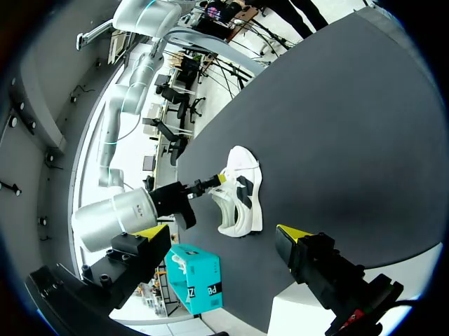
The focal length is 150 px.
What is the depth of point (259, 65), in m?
0.826
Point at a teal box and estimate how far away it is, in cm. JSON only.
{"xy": [197, 287], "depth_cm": 46.3}
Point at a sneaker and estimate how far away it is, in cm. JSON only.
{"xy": [236, 197], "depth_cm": 40.3}
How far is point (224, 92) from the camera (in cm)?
233.5
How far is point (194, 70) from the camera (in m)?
3.086
